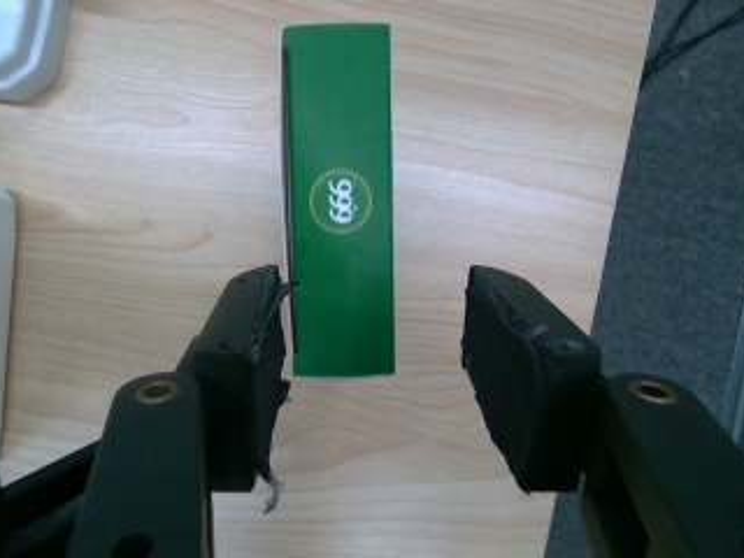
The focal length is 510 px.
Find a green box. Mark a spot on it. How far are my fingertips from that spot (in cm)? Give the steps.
Where the fingertips would meet: at (373, 308), depth ≈ 11.2 cm
Green box: at (335, 54), depth ≈ 12.7 cm
Ahead = object depth − fingertip depth = 12.7 − 11.2 = 1.5 cm
Right of the fingertips ≈ -0.8 cm
Down from the fingertips ≈ -6.3 cm
Straight-line distance = √(ahead² + right² + down²) = √(1.5² + (-0.8)² + (-6.3)²) = 6.5 cm
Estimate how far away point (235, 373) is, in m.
0.074
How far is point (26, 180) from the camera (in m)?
0.266
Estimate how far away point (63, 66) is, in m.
0.263
